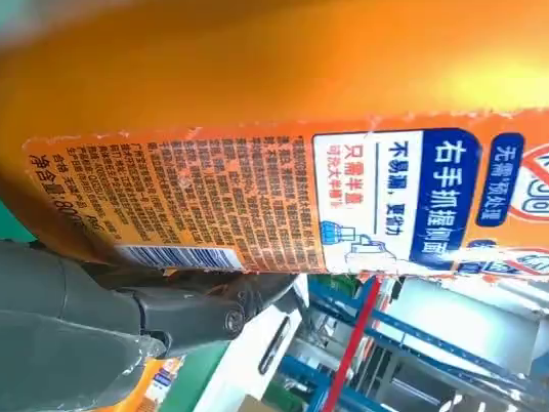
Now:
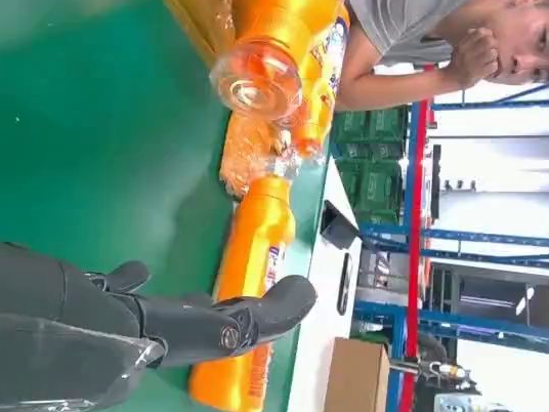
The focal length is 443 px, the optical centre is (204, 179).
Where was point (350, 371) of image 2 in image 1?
out of view
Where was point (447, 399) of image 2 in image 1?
out of view
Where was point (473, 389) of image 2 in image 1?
out of view
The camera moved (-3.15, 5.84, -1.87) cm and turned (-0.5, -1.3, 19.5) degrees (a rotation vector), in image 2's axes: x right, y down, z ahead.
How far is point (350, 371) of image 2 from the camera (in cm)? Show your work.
Same point in image 1: out of view, so can't triangulate
Depth ≈ 108.5 cm
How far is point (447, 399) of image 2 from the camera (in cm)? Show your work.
Same point in image 1: out of view, so can't triangulate
Depth ≈ 327.5 cm
